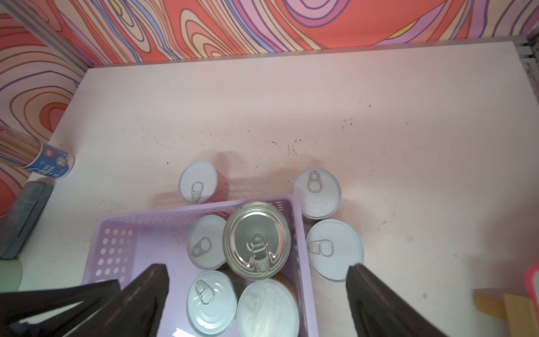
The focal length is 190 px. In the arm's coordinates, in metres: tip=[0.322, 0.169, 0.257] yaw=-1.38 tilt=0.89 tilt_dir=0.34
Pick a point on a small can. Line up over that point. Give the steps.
Small can: at (257, 236)
Spot straight below the gripper: (282, 265)
Error right in the picture ≈ -0.031 m
Error up in the picture ≈ 0.029 m
Picture right, in the arm's axes = (cos(yaw), sin(yaw)) = (cos(-1.38), sin(-1.38)) = (0.190, -0.982)
Picture up, in the arm's axes = (-sin(yaw), cos(yaw)) = (0.982, 0.190)
Move = error right × picture right + error up × picture up = -0.031 × (0.190, -0.982) + 0.029 × (0.982, 0.190) = (0.023, 0.036) m
Goal = tip + move = (0.322, 0.169) + (0.023, 0.036) = (0.345, 0.205) m
Distance to move = √(0.023² + 0.036²) = 0.043 m
Already lined up (within 0.02 m)? 0.043 ≥ 0.02, so no
